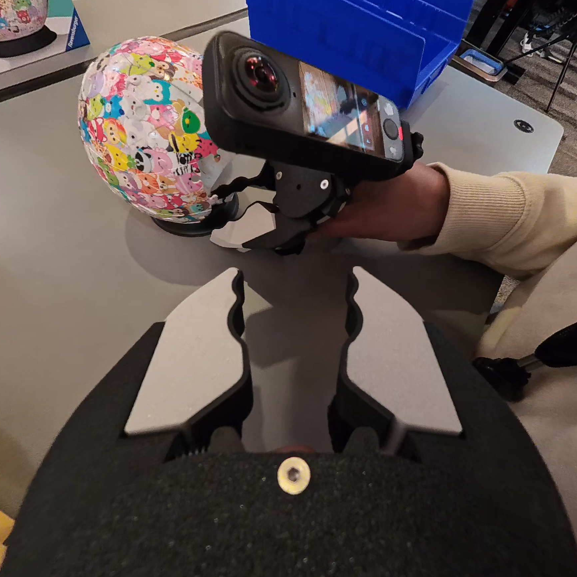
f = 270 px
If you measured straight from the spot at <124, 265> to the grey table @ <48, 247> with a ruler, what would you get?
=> Around 6.8 centimetres.
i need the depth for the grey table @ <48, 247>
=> Depth: 25.0 centimetres.
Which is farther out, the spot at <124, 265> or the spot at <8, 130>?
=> The spot at <8, 130> is further.
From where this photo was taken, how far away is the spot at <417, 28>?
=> Around 44.4 centimetres.
